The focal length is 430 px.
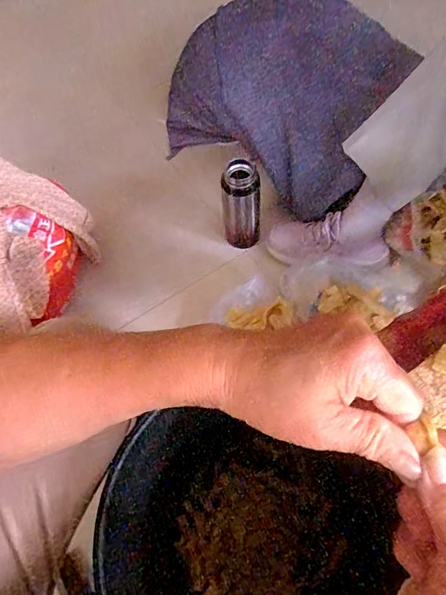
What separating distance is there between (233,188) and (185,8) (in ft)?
1.258

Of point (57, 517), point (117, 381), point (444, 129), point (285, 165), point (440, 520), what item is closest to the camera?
point (440, 520)

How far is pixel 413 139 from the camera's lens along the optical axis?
2.250 ft

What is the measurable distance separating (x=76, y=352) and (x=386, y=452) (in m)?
0.181

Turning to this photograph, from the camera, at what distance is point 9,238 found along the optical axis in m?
0.647

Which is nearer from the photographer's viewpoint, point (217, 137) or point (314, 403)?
point (314, 403)

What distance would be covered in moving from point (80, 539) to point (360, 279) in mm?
674

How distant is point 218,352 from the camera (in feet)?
0.753

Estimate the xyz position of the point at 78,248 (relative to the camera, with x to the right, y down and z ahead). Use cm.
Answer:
(-27.2, -9.2, 80.2)

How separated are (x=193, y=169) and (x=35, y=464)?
837mm

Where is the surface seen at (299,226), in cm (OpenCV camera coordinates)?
(15.3, -14.3, 85.5)

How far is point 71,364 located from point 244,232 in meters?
0.699

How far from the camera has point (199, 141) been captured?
3.346ft

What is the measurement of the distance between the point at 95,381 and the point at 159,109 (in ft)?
3.146

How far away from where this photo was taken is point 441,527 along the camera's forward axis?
0.621 feet

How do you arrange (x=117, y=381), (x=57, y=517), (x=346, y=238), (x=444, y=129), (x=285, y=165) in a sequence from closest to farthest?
(x=117, y=381)
(x=57, y=517)
(x=444, y=129)
(x=346, y=238)
(x=285, y=165)

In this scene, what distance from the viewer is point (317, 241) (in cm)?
83.0

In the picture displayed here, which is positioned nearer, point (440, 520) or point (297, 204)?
point (440, 520)

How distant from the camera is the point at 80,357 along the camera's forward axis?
0.255 meters

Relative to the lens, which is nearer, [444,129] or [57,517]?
[57,517]

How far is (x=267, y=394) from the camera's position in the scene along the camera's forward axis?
215mm

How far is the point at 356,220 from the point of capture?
78.0 cm

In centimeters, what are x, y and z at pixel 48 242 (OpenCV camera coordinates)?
(-30.0, -9.5, 73.6)
